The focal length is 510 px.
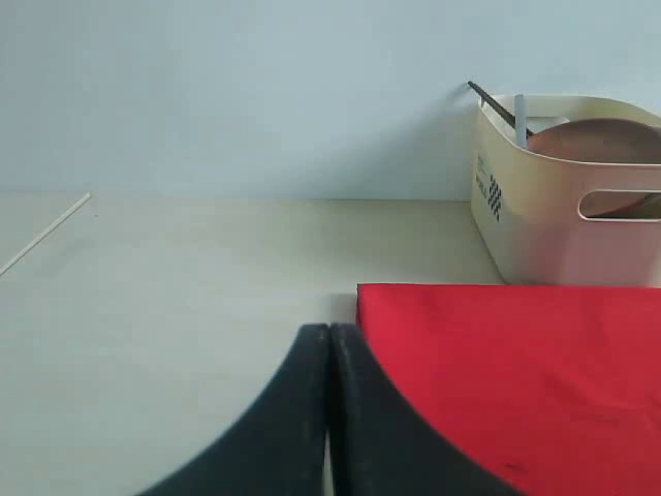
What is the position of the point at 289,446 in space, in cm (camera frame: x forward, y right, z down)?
(6.9, -0.5, 3.0)

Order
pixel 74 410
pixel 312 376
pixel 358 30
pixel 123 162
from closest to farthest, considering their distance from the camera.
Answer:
pixel 312 376, pixel 74 410, pixel 358 30, pixel 123 162

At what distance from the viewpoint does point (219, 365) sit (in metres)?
0.408

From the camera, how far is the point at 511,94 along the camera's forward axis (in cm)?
61.1

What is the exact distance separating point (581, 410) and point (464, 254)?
0.228m

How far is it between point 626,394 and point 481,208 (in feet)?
0.848

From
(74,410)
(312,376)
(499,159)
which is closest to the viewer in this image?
(312,376)

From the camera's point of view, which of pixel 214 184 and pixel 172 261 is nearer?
pixel 172 261

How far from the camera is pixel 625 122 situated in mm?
505

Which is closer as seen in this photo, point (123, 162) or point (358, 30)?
point (358, 30)

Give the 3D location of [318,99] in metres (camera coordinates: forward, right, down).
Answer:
(0.626, -0.013, -0.155)

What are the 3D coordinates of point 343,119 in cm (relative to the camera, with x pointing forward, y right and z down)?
(63.7, 1.8, -13.3)

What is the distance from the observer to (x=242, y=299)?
1.602ft

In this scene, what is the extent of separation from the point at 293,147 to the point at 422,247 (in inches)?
8.47

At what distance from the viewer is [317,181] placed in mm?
681

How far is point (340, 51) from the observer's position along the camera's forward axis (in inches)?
23.47

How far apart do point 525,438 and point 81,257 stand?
470 millimetres

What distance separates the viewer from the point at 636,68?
0.589 m

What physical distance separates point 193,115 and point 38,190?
0.846 feet

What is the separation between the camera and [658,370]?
0.381 metres

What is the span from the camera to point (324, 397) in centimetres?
9.0

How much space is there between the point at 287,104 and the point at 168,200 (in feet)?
0.696

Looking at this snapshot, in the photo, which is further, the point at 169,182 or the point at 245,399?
the point at 169,182
